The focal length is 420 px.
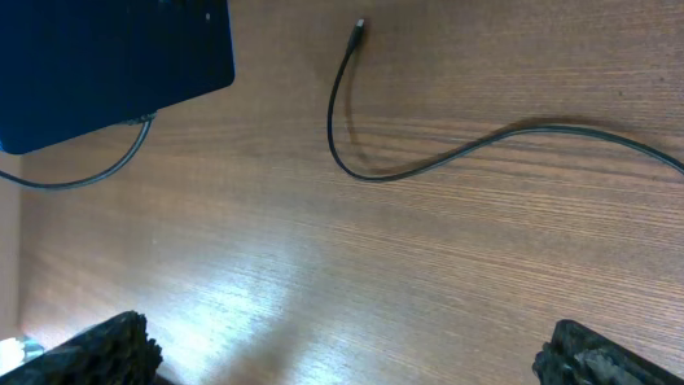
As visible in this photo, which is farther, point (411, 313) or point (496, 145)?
point (411, 313)

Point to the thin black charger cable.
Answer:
(535, 130)

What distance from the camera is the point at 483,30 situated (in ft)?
1.053

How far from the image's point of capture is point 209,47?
0.273 metres

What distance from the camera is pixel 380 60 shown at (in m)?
0.375

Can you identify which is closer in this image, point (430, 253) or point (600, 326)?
point (600, 326)

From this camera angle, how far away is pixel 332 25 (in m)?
0.406

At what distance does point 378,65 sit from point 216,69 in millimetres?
153

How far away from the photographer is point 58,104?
196 mm

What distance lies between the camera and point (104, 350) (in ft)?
0.264

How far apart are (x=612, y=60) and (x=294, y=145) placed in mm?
283

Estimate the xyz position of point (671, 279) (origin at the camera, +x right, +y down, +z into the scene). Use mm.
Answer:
(206, 54, 256)

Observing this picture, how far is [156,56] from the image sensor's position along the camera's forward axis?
0.778 ft

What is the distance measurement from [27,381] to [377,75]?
1.145 ft

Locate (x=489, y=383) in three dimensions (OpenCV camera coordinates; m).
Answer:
(0.113, 0.146, 0.323)

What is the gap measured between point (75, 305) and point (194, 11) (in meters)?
0.658

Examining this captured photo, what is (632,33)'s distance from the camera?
0.265m
